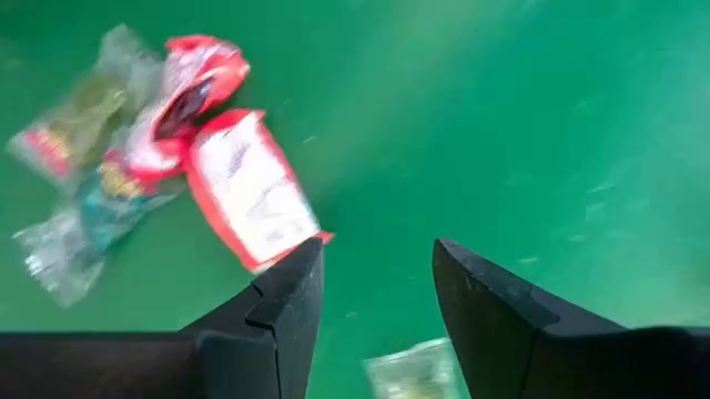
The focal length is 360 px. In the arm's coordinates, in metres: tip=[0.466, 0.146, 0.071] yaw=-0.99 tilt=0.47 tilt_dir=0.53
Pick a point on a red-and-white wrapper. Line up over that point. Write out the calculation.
Red-and-white wrapper: pixel (250, 193)
Where the gripper would land: (372, 250)
Gap right in the image ≈ -0.053 m
Gap up in the image ≈ 0.024 m
Image right, in the arm's axes = (cos(yaw), sin(yaw)) = (cos(-0.99), sin(-0.99)) = (0.549, -0.836)
Image up, in the arm's axes = (-sin(yaw), cos(yaw)) = (0.836, 0.549)
Move = gap right · image right + gap up · image up = -0.053 · (0.549, -0.836) + 0.024 · (0.836, 0.549) = (-0.009, 0.057) m
Goal = tip + move = (0.466, 0.146) + (-0.009, 0.057) = (0.457, 0.203) m
Distance to move = √((-0.009)² + 0.057²) = 0.058 m
Lined up already (within 0.02 m)? 0.058 ≥ 0.02, so no
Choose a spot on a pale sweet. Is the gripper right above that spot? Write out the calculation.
Pale sweet: pixel (416, 371)
Where the gripper would land: (372, 250)
Gap right in the image ≈ 0.021 m
Gap up in the image ≈ -0.057 m
Image right, in the arm's axes = (cos(yaw), sin(yaw)) = (cos(-0.99), sin(-0.99)) = (0.549, -0.836)
Image up, in the arm's axes = (-sin(yaw), cos(yaw)) = (0.836, 0.549)
Move = gap right · image right + gap up · image up = 0.021 · (0.549, -0.836) + (-0.057) · (0.836, 0.549) = (-0.036, -0.049) m
Goal = tip + move = (0.466, 0.146) + (-0.036, -0.049) = (0.430, 0.097) m
Distance to move = √((-0.036)² + (-0.049)²) = 0.061 m
Lined up (within 0.02 m)? 0.061 ≥ 0.02, so no
